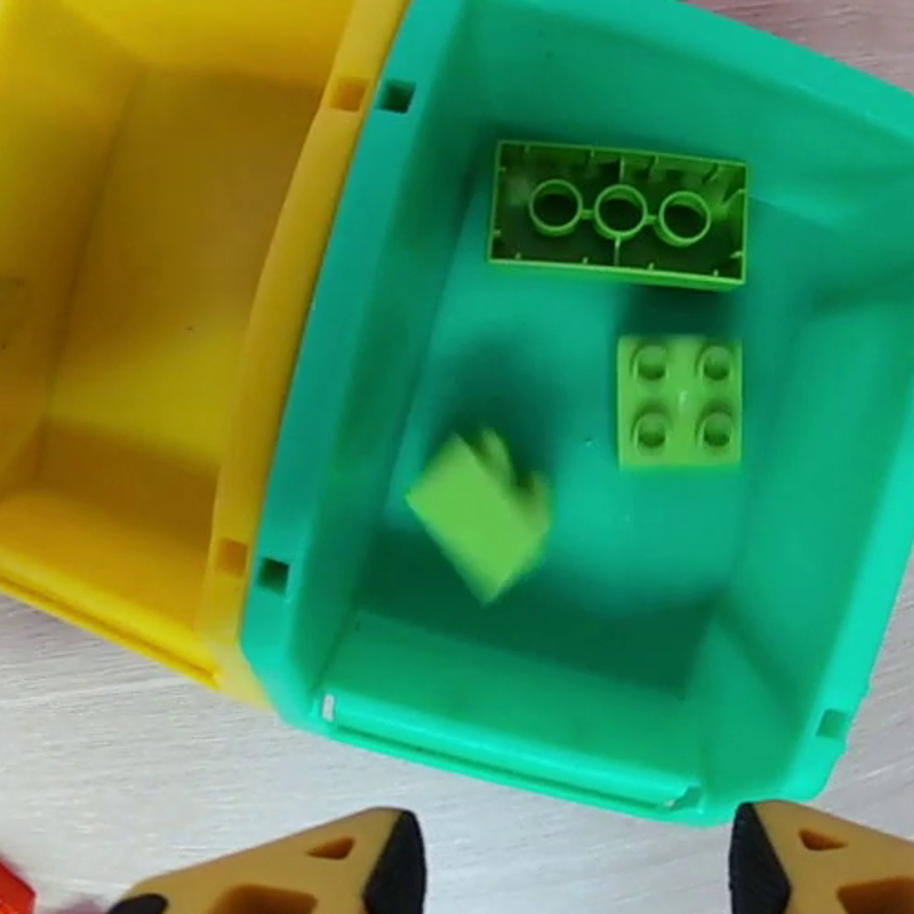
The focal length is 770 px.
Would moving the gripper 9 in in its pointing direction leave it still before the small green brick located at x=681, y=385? No.
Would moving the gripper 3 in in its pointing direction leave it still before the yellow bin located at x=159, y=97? Yes.
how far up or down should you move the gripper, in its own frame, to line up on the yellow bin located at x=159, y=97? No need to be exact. 10 cm up.
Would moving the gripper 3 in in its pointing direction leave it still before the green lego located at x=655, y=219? Yes.
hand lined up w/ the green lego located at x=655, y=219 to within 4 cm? No.
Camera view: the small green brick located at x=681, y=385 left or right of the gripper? Right.
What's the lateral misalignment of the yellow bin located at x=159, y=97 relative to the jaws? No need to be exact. 13 cm left.
